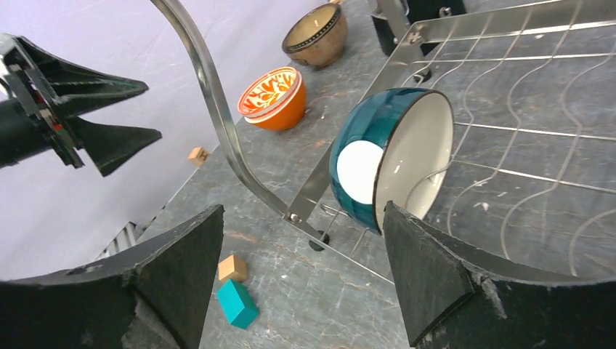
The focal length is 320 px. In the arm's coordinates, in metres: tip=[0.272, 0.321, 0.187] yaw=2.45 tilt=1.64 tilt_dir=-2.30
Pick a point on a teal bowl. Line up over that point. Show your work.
Teal bowl: at (394, 139)
Where the gripper would land: (416, 321)
Gap right in the image ≈ 0.044 m (as if seen from straight overhead; perspective puts the point's pixel left of the landing spot)
Gap up in the image ≈ 0.063 m
Image right, in the arm's axes = (cos(yaw), sin(yaw)) = (cos(2.45), sin(2.45)) = (-0.770, 0.638)
Image up, in the arm's axes = (-sin(yaw), cos(yaw)) = (-0.638, -0.770)
Move = gap right * image right + gap up * image up = 0.044 * (-0.770, 0.638) + 0.063 * (-0.638, -0.770) = (-0.074, -0.020) m
Target = tip + move = (0.272, 0.321) + (-0.074, -0.020) = (0.198, 0.301) m
Distance to move = sqrt((-0.074)^2 + (-0.020)^2) = 0.077 m
Already lined up (within 0.02 m)? 0.077 >= 0.02, so no
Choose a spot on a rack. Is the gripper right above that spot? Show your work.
Rack: at (514, 63)
Where the gripper would land: (416, 321)
Gap right in the image ≈ 0.176 m
Gap up in the image ≈ 0.244 m
Image right, in the arm's axes = (cos(yaw), sin(yaw)) = (cos(2.45), sin(2.45)) = (-0.770, 0.638)
Image up, in the arm's axes = (-sin(yaw), cos(yaw)) = (-0.638, -0.770)
Move = gap right * image right + gap up * image up = 0.176 * (-0.770, 0.638) + 0.244 * (-0.638, -0.770) = (-0.291, -0.076) m
Target = tip + move = (0.272, 0.321) + (-0.291, -0.076) = (-0.019, 0.245) m
Distance to move = sqrt((-0.291)^2 + (-0.076)^2) = 0.301 m
Lined up (within 0.02 m)? 0.301 >= 0.02, so no
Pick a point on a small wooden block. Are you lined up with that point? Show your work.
Small wooden block: at (232, 267)
Where the gripper would land: (416, 321)
Gap right in the image ≈ -0.199 m
Gap up in the image ≈ 0.093 m
Image right, in the arm's axes = (cos(yaw), sin(yaw)) = (cos(2.45), sin(2.45)) = (-0.770, 0.638)
Image up, in the arm's axes = (-sin(yaw), cos(yaw)) = (-0.638, -0.770)
Move = gap right * image right + gap up * image up = -0.199 * (-0.770, 0.638) + 0.093 * (-0.638, -0.770) = (0.094, -0.199) m
Target = tip + move = (0.272, 0.321) + (0.094, -0.199) = (0.366, 0.122) m
Distance to move = sqrt(0.094^2 + (-0.199)^2) = 0.220 m
Lined up (within 0.02 m)? 0.220 >= 0.02, so no
